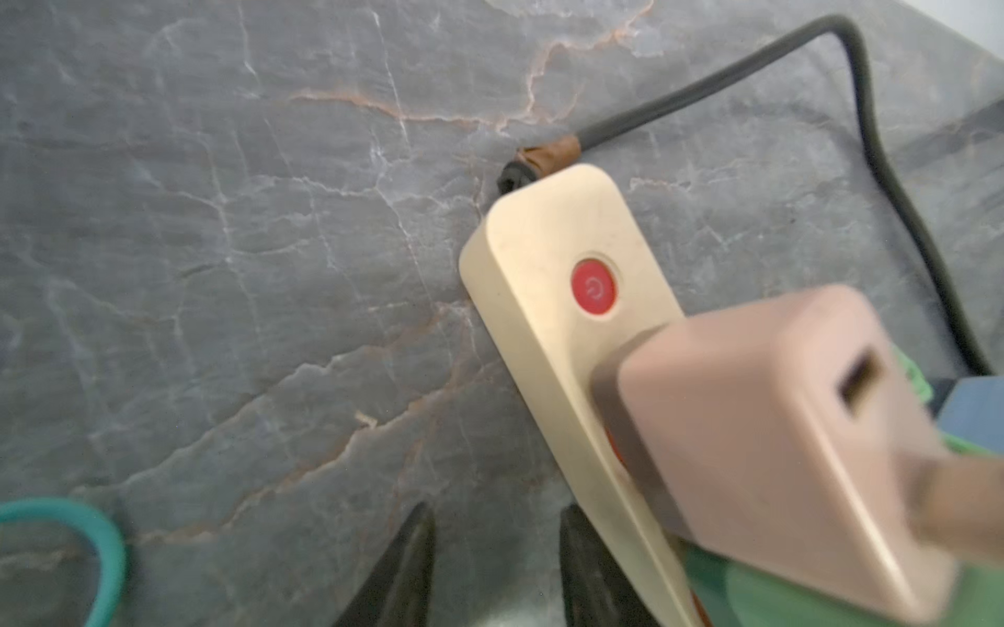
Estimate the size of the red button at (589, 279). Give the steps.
Actual span ≈ 1.5 cm
Edges: (582, 260), (604, 314)
Span in pixels = √((604 - 582)² + (314 - 260)²) = 58 px
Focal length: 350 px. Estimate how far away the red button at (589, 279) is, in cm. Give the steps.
Depth = focal length × actual span / span in pixels = 350 × 1.5 / 58 = 9.1 cm
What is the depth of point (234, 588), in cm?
8.2
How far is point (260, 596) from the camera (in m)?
0.084
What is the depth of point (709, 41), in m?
0.178
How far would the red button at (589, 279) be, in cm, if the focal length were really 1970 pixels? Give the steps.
Depth = focal length × actual span / span in pixels = 1970 × 1.5 / 58 = 50.9 cm
